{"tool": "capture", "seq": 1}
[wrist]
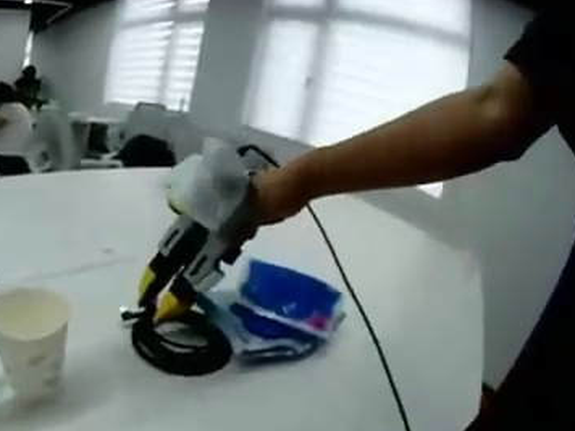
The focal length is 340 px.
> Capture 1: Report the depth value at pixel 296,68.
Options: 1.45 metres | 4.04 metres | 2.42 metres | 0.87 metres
2.42 metres
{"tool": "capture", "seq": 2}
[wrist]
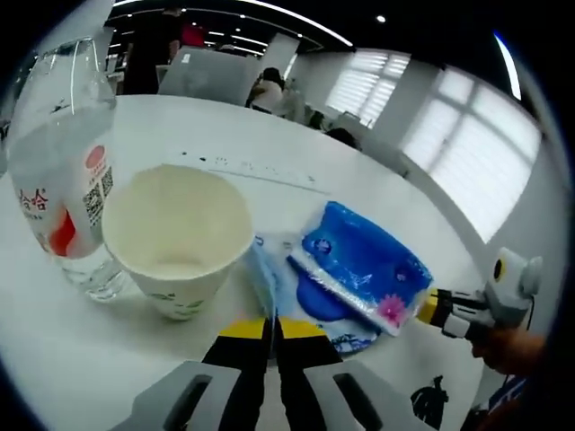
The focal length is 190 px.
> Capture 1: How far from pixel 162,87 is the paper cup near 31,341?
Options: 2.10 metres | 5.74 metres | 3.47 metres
3.47 metres
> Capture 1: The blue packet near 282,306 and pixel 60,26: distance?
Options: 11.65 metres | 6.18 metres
6.18 metres
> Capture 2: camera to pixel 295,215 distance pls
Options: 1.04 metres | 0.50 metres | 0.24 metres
0.24 metres
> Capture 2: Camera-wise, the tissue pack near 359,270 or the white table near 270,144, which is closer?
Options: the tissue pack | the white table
the tissue pack
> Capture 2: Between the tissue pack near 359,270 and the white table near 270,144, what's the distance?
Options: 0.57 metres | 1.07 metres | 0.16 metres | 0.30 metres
0.30 metres
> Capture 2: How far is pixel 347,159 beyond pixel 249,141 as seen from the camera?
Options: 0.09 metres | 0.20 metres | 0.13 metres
0.13 metres
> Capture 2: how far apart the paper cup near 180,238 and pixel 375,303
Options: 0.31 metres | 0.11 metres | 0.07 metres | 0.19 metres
0.19 metres
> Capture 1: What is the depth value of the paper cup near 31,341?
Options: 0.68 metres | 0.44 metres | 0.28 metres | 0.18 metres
0.18 metres
